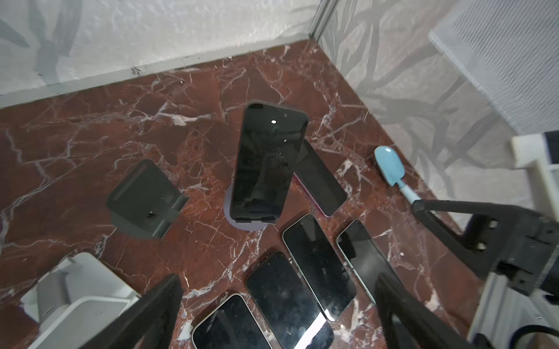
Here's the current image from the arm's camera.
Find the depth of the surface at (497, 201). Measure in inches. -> About 17.6in
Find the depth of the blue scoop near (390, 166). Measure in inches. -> About 17.6in
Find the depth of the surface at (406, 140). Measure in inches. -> About 21.4in
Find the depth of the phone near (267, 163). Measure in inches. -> About 9.0in
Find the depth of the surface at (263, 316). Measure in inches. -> About 10.8in
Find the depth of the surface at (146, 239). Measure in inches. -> About 10.4in
